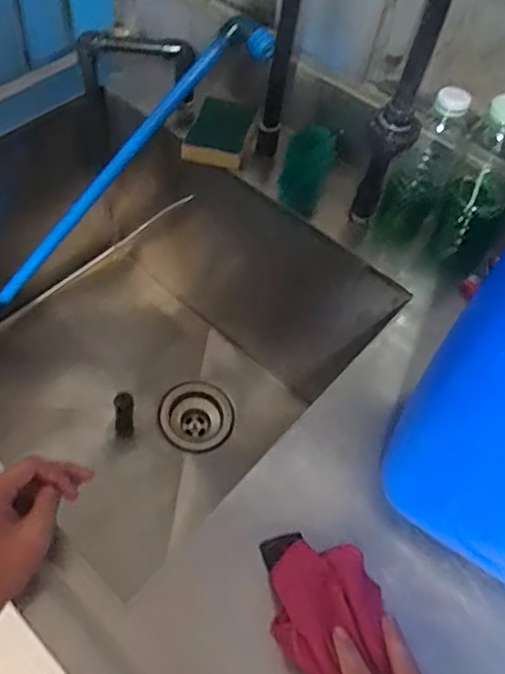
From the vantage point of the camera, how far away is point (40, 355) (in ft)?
3.302

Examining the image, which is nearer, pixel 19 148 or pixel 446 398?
pixel 446 398

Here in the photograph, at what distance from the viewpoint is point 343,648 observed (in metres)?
0.445

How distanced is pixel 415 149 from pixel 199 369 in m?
0.467

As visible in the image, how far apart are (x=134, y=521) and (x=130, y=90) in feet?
1.974

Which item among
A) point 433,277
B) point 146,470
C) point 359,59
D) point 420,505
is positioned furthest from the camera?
point 146,470

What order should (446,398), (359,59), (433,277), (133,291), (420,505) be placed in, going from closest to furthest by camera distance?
(446,398)
(420,505)
(433,277)
(359,59)
(133,291)

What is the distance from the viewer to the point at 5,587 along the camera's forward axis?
439mm

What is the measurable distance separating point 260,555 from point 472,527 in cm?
16.3

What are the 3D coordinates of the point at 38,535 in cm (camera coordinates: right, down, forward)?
(-15.8, 14.5, 45.1)

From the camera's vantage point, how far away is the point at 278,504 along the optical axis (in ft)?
1.766

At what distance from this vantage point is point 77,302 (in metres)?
1.011

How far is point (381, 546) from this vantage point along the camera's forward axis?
1.886 ft

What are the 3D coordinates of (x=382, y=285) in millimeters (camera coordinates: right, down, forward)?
(150, -61, 711)

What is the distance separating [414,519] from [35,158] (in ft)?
1.976

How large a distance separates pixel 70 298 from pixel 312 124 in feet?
1.677

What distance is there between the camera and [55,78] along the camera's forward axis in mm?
749

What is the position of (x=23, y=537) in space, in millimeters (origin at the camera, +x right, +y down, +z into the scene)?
(-166, 144, 445)

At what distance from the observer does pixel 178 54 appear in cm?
71.7

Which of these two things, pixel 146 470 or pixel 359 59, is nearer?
pixel 359 59

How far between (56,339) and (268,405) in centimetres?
37.4

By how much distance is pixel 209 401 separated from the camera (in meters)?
0.958
